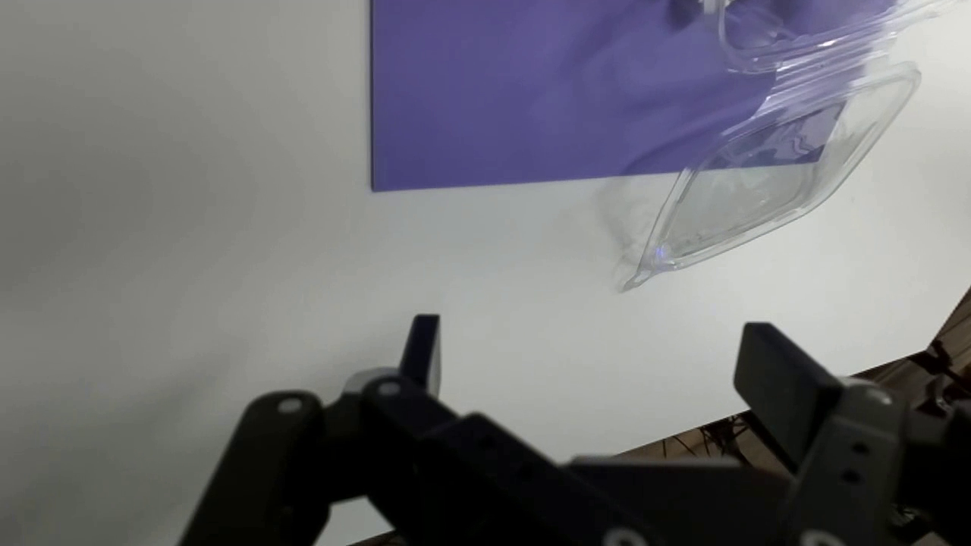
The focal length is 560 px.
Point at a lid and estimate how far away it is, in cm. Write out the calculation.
Position in the image: (784, 158)
Opposite edges: (640, 257), (916, 70)
Apparent size = sqrt((916 - 640)^2 + (257 - 70)^2) = 333 px
True size ≈ 23.5 cm
Distance = focal length * true size / apparent size = 560 * 23.5 / 333 = 39.5 cm
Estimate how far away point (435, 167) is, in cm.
29.7
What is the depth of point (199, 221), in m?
0.27
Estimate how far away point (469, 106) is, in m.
0.28
